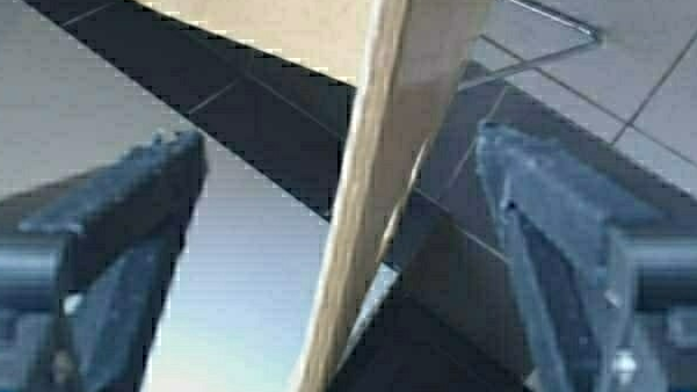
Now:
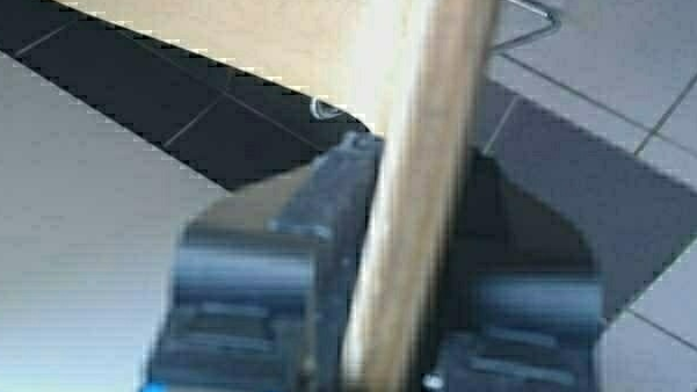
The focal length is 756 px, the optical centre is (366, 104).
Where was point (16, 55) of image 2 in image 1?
[64, 26]
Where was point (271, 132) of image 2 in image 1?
[286, 111]
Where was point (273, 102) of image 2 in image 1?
[289, 84]
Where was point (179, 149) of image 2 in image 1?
[202, 119]
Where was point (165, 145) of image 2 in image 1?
[189, 115]
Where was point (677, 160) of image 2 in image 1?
[650, 151]
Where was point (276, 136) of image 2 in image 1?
[290, 114]
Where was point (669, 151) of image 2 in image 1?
[641, 142]
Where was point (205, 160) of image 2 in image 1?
[226, 131]
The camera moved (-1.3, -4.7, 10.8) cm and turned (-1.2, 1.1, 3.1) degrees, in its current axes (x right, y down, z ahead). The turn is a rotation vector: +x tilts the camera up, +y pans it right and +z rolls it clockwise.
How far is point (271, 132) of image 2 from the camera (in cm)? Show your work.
Match in image 1: (286, 111)
Lens distortion: small
Corrected for the turn = (286, 111) rotated by (1.2, -1.1, -3.1) degrees = (271, 100)
Disparity in y = 100 − 132 = -32 px
Pixels from centre = 100 − 104 = -4 px
Depth = (focal length × move down − pixels from centre × move ahead) / disparity = (756 × (-4.7) − (-4) × 10.8) / (-32) = (-3553.2 − (-43.2)) / (-32) = -3510 / (-32) = 109.7 cm
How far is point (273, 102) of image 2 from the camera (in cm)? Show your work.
Match in image 1: (289, 84)
Lens distortion: small
Corrected for the turn = (289, 84) rotated by (1.2, -1.1, -3.1) degrees = (273, 73)
Disparity in y = 73 − 102 = -29 px
Pixels from centre = 73 − 104 = -31 px
Depth = (focal length × move down − pixels from centre × move ahead) / disparity = (756 × (-4.7) − (-31) × 10.8) / (-29) = (-3553.2 − (-334.8)) / (-29) = -3218.4 / (-29) = 111.0 cm
